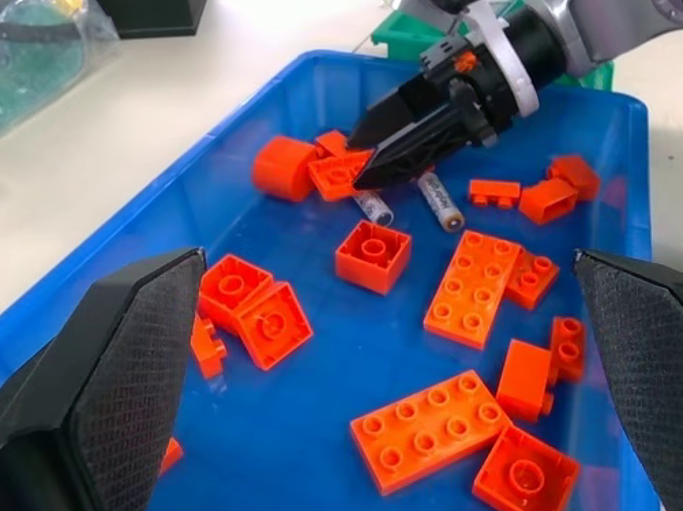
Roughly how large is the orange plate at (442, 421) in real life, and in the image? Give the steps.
Physical span ~ 5.8 cm
Endpoints: (365, 459), (493, 397)
Span in pixels = sqrt((493 - 365)**2 + (459 - 397)**2) = 142 px
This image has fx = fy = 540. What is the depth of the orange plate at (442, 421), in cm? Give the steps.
Depth = focal length * physical span / span in pixels = 540 * 5.8 / 142 = 22.1 cm
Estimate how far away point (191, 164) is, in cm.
27.8
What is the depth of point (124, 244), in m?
0.244
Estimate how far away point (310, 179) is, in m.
0.331
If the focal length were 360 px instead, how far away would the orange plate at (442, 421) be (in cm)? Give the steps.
Depth = focal length * physical span / span in pixels = 360 * 5.8 / 142 = 14.7 cm
